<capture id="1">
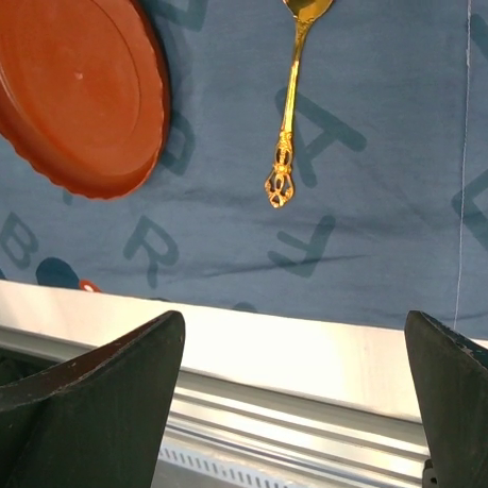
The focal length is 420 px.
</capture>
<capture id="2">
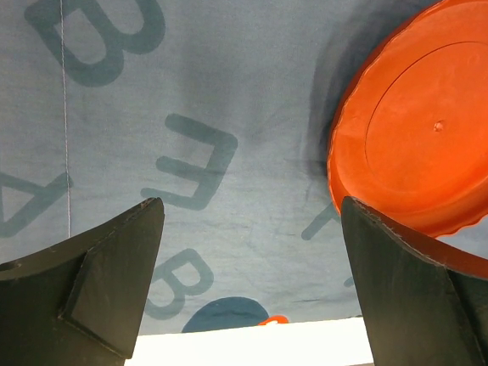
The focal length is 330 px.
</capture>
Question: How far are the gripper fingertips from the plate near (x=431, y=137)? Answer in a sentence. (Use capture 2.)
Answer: That's about 0.147 metres.

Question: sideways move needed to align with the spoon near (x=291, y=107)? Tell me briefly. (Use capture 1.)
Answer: Around 0.003 metres left.

